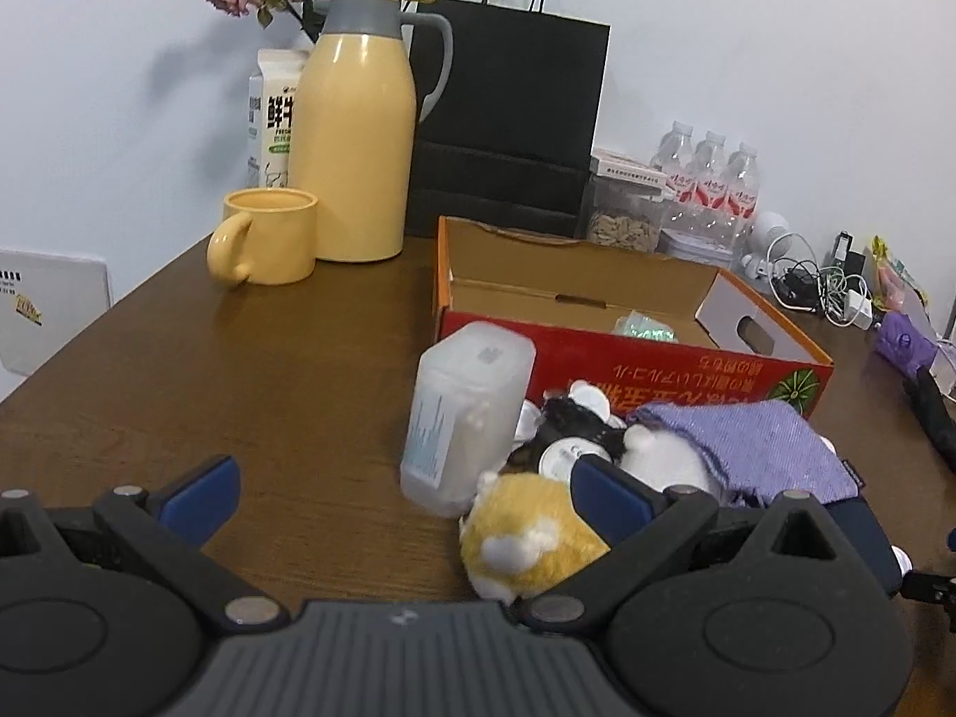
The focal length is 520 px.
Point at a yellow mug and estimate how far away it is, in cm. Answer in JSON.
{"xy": [264, 241], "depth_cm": 47.3}
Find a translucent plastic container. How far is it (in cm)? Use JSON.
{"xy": [473, 379], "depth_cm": 23.0}
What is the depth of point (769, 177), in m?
0.695
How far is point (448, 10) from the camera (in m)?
0.579
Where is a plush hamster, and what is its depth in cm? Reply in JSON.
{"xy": [523, 539], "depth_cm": 18.9}
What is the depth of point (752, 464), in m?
0.230
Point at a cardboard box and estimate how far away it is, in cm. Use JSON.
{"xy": [562, 291], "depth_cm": 53.9}
